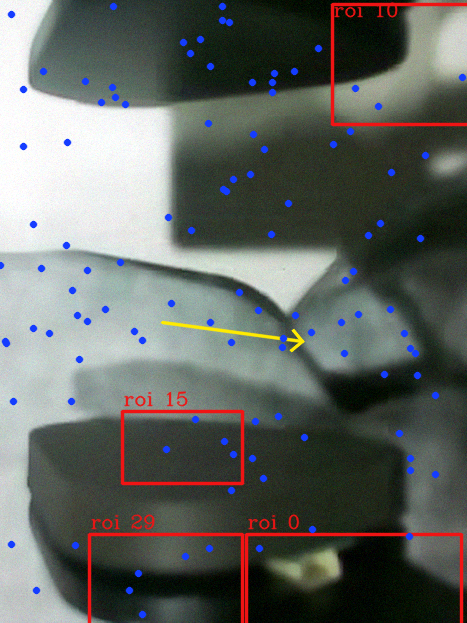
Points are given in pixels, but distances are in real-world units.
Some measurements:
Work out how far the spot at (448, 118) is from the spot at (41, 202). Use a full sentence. The spot at (448, 118) and the spot at (41, 202) are 2.7 in apart.
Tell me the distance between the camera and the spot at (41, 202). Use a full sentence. From the lens, the spot at (41, 202) is about 5.6 in away.
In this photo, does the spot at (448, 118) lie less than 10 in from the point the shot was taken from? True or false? true
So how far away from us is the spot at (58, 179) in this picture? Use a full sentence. The z-distance from the camera to the spot at (58, 179) is 5.6 in.
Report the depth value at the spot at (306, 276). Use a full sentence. In this image, the depth of the spot at (306, 276) is roughly 5.7 in.
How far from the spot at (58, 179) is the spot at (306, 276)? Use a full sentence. The spot at (58, 179) lies at a distance from the spot at (306, 276) of about 1.7 in.
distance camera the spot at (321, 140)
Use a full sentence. The spot at (321, 140) lies at roughly 5.7 in from the camera.
